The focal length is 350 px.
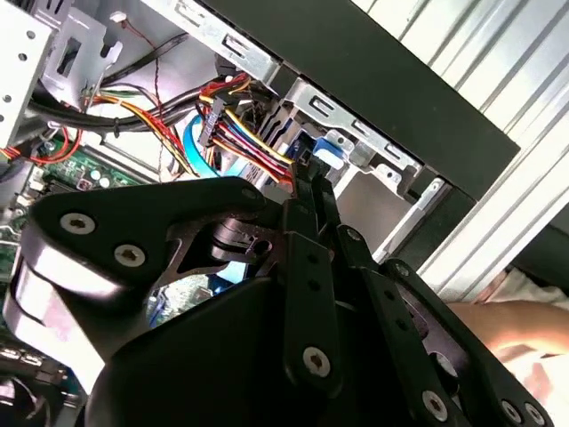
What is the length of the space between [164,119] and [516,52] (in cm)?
33.6

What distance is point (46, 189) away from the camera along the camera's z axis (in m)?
0.306

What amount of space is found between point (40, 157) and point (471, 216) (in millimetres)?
441

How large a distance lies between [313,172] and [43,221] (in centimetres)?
11.6

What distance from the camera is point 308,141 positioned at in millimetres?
195

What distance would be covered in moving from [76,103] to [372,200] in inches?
8.95

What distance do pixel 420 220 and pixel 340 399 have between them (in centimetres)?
15.2

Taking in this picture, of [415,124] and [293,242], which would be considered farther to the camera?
[415,124]

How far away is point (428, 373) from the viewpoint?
0.241ft

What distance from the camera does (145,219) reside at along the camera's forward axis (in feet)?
0.263

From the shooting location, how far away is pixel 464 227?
415 mm

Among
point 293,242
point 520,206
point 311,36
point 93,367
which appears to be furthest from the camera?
point 520,206

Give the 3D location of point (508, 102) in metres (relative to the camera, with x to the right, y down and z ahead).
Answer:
(0.233, -0.113, 0.359)

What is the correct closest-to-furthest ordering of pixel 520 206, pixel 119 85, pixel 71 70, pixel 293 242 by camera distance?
pixel 293 242, pixel 71 70, pixel 119 85, pixel 520 206

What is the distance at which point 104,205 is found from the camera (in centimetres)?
7.7

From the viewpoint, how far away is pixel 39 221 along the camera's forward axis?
2.59 inches

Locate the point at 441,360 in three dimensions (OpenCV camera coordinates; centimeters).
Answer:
(4.7, 4.4, 10.3)

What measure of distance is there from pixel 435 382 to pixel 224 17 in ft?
0.478

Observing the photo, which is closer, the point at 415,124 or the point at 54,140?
the point at 415,124

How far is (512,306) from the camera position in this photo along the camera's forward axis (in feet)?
1.415

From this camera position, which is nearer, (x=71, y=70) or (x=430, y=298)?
(x=430, y=298)

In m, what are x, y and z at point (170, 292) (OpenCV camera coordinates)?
(-0.122, 0.087, 0.380)

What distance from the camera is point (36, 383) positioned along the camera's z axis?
0.341m
